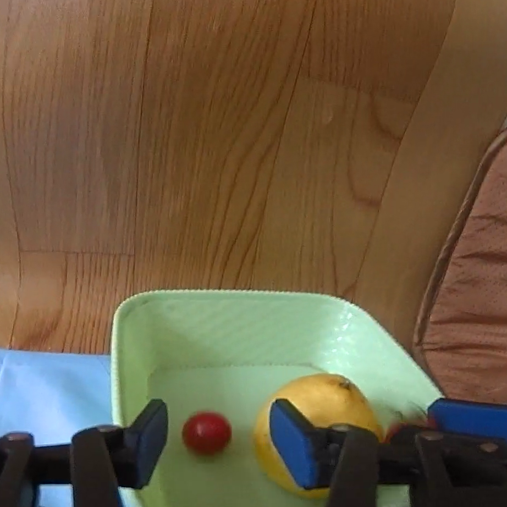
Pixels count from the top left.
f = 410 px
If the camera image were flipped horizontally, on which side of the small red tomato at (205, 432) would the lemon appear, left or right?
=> left
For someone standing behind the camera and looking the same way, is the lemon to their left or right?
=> right
